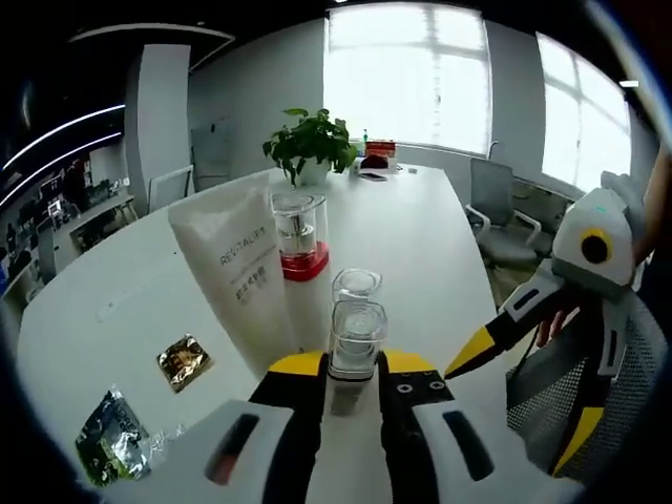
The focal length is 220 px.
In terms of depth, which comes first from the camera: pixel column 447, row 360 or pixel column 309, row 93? pixel column 447, row 360
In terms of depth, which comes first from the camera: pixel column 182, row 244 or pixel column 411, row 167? pixel column 182, row 244
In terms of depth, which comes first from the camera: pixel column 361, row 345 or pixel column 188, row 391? pixel column 361, row 345
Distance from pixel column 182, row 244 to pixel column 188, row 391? 0.204 metres
